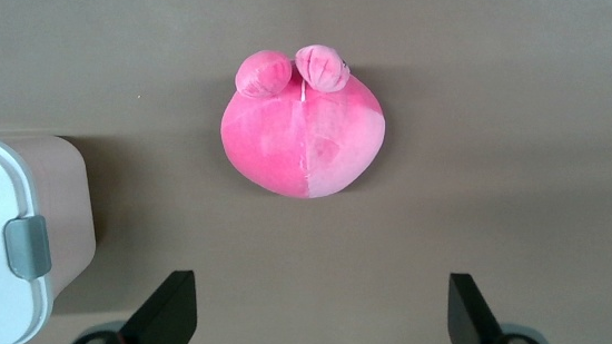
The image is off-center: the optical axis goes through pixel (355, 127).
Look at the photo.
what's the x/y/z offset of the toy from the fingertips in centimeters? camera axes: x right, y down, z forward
(-4.3, -6.0, 27.9)
